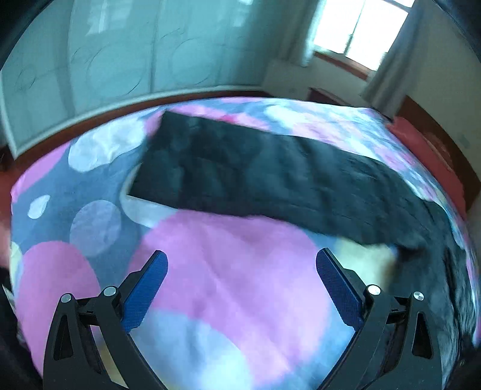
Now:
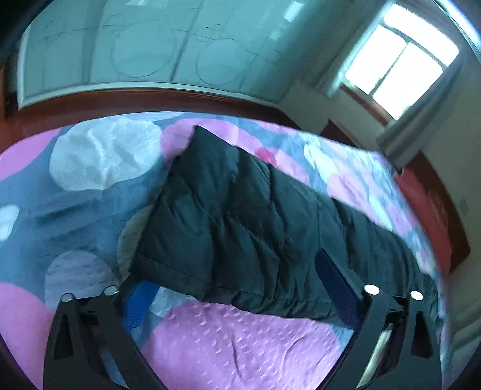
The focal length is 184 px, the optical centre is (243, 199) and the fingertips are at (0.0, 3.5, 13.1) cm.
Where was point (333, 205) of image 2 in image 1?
[292, 140]
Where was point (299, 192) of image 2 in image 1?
[252, 133]
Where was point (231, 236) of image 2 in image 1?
[197, 166]
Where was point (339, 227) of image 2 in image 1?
[300, 153]
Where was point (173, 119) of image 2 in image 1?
[152, 113]
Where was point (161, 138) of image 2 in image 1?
[145, 125]
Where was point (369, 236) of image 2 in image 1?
[336, 158]
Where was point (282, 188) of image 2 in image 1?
[235, 133]
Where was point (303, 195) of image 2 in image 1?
[256, 135]
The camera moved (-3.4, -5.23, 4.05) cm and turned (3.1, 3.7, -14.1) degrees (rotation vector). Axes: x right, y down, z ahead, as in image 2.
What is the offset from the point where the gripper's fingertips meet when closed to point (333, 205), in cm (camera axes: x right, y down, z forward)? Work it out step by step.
Match in image 1: (292, 140)
Lens distortion: too large to triangulate
Depth by eye ≈ 17.4 cm
Right of the camera ≈ 9.3 cm
Down from the camera ≈ 0.6 cm
From the fingertips = (right, down, depth) − fingertips = (9.3, 0.6, 17.4) − (0.0, 3.5, 13.1) = (9.3, -2.9, 4.3) cm
Between the fingers? no
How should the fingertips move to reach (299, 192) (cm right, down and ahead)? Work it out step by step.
Match in image 1: (252, 133)
Lens distortion: too large to triangulate
Depth by eye ≈ 14.9 cm
Right of the camera ≈ 4.7 cm
Down from the camera ≈ -0.6 cm
From the fingertips = (right, down, depth) − fingertips = (4.7, -0.6, 14.9) − (0.0, 3.5, 13.1) = (4.7, -4.1, 1.8) cm
Between the fingers? no
